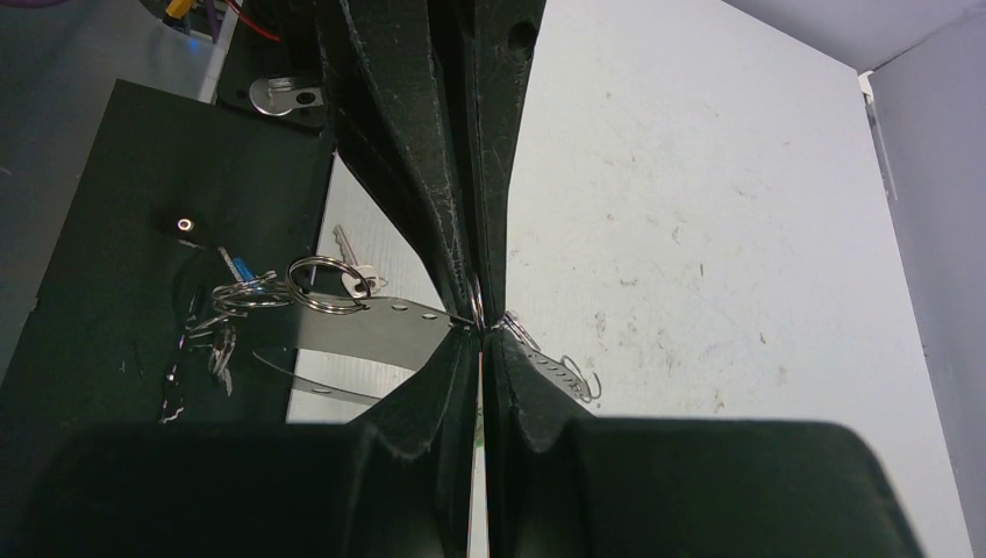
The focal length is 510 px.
farther from the fingertips — the black base plate at (116, 233) or the blue-headed key at (242, 270)?

black base plate

Do your fingertips sit left of the silver key at (350, 258)? (yes/no)

No.

Does pushing the gripper 30 cm ahead make its fingertips overshoot the silver key at (350, 258)? (yes/no)

Yes.

